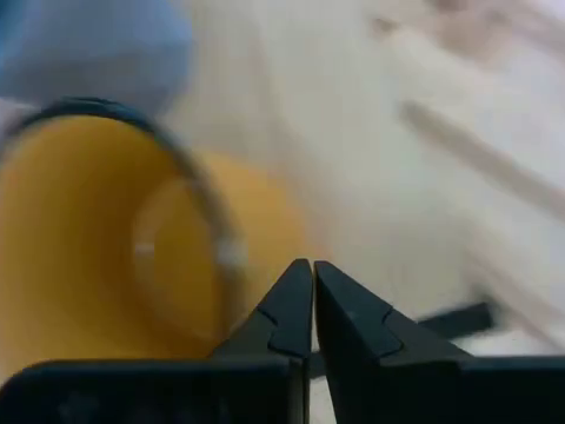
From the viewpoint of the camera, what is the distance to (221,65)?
1.199 ft

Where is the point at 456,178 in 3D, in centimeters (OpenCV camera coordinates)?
(13.6, -2.6, 29.9)

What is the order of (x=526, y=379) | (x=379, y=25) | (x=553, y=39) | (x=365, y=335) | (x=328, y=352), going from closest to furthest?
(x=526, y=379), (x=365, y=335), (x=328, y=352), (x=553, y=39), (x=379, y=25)

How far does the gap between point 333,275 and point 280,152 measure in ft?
0.856

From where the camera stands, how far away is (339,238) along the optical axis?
12.91 inches

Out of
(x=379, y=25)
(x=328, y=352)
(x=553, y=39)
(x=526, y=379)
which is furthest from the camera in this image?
(x=379, y=25)

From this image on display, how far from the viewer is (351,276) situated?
0.321 metres

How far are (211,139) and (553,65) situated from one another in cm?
28.6

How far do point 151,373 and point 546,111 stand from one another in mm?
332

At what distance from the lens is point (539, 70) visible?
0.920ft

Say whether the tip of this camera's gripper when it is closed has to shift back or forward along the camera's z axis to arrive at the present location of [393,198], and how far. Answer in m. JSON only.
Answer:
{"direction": "forward", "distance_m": 0.205}

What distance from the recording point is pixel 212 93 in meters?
0.369

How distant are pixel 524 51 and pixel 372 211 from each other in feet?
0.539

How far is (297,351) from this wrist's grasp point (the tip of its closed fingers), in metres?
0.050

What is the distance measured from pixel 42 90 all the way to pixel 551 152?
12.56 inches

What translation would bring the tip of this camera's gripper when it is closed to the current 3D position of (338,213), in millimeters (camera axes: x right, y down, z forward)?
(37, -17, 219)

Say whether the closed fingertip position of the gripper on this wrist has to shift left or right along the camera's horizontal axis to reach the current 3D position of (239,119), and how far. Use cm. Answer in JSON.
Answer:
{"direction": "left", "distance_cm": 5.1}

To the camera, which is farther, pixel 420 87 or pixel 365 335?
pixel 420 87

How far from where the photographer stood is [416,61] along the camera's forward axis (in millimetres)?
309

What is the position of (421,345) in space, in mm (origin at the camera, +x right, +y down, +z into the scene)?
(23, 22, 62)

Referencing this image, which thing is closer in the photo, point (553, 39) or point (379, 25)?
point (553, 39)

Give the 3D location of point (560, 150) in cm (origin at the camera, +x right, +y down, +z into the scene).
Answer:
(20.3, -4.5, 27.6)

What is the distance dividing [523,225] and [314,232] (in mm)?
161

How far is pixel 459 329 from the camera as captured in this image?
0.970 feet

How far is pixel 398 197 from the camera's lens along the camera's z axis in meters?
0.313

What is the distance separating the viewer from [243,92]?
358mm

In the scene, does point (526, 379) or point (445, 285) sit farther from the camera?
point (445, 285)
